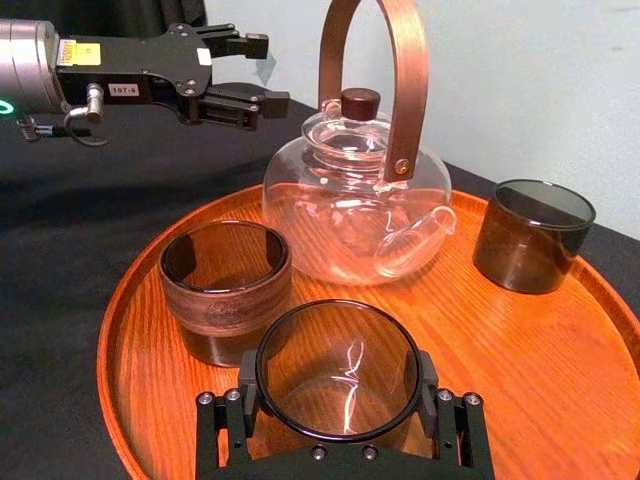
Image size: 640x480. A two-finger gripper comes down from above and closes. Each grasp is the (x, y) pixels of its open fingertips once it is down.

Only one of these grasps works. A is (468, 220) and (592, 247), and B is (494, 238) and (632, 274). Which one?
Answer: A

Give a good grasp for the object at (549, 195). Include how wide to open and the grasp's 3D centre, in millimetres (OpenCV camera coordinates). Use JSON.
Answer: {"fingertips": [[469, 218], [596, 254]], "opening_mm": 88, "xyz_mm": [152, -8, 288]}

